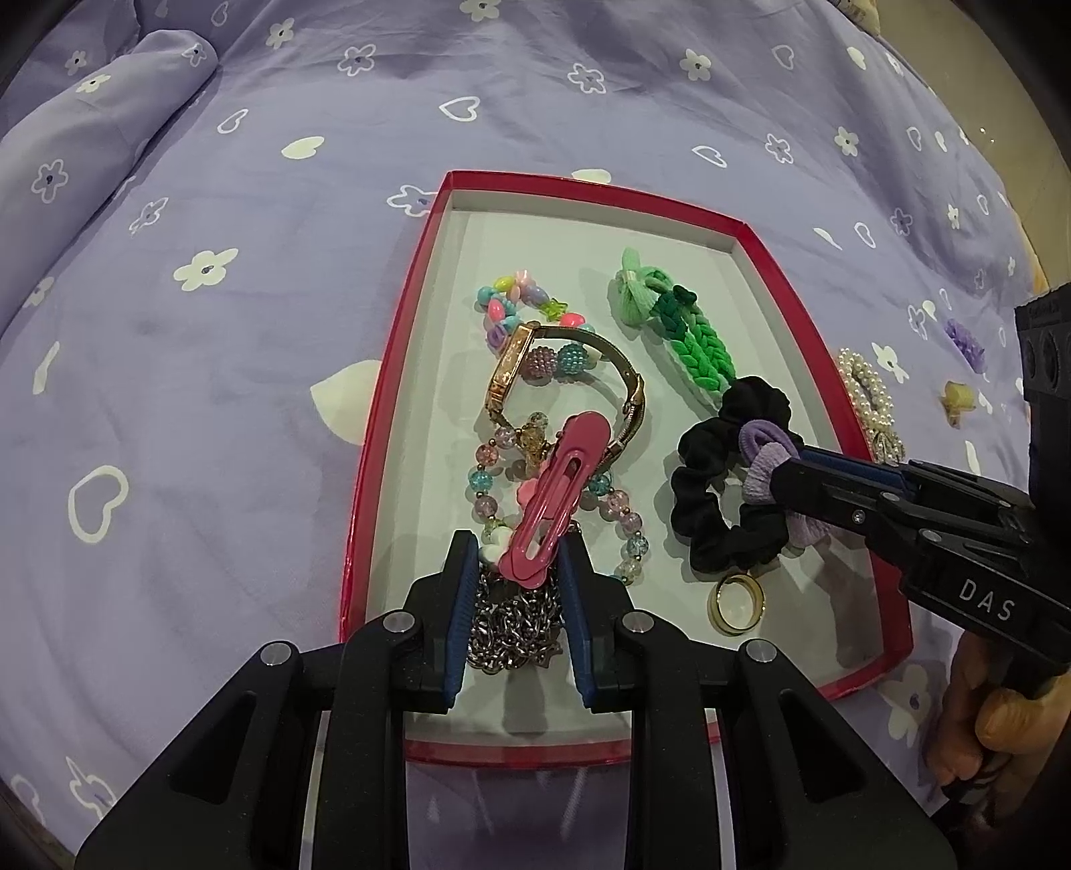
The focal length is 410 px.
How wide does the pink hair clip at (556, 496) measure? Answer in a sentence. I'd estimate 1.3 centimetres.
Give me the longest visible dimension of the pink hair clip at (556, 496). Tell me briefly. Probably 5.8 centimetres.
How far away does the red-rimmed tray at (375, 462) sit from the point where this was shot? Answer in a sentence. I'd estimate 12.6 centimetres.
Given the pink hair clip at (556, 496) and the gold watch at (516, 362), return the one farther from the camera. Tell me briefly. The gold watch, I'd say.
